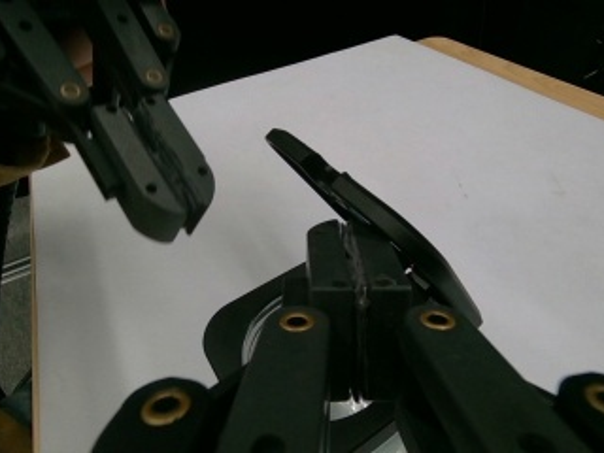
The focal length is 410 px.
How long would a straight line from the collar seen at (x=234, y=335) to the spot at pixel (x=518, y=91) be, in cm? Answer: 42.2 centimetres.
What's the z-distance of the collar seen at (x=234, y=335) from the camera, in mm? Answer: 157 millimetres.
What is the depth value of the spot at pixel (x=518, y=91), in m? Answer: 0.434 metres.
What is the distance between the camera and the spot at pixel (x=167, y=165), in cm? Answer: 13.0 centimetres.
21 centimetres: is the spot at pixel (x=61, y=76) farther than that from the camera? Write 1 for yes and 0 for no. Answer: 0
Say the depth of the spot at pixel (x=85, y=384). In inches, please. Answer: 9.3 inches.
